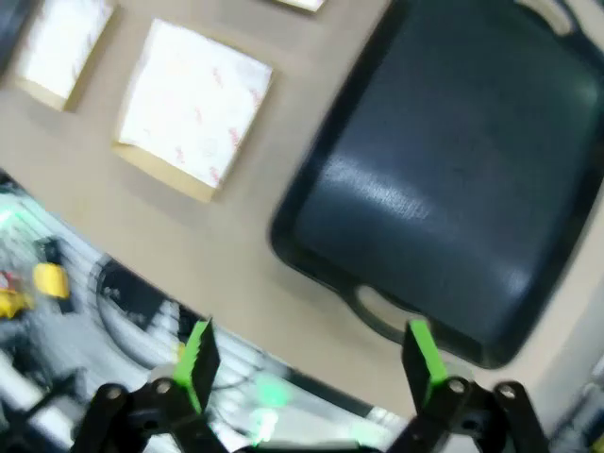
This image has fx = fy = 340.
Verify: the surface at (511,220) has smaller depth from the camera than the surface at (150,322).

yes

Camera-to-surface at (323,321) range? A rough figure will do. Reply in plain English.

It's roughly 0.34 m from the lens.

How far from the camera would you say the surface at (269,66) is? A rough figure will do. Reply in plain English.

The depth is 0.30 m.

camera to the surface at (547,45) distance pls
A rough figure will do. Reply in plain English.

Its depth is about 0.27 m.

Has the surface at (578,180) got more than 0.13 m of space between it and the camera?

yes

